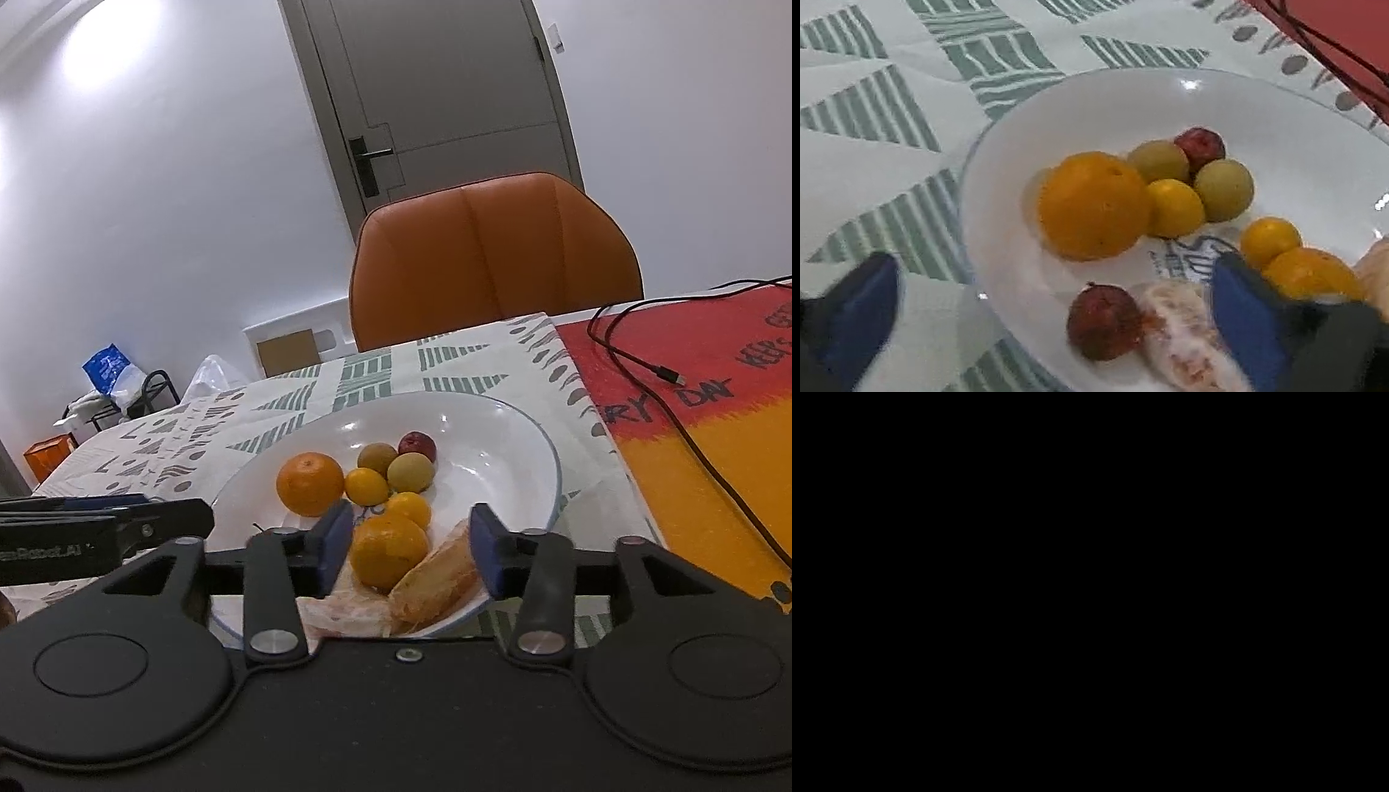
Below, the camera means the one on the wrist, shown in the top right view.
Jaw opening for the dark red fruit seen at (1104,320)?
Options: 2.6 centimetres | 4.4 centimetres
2.6 centimetres

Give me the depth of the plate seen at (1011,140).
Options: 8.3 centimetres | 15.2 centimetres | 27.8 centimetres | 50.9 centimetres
27.8 centimetres

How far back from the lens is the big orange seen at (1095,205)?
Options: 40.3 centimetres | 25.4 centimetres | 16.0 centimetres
25.4 centimetres

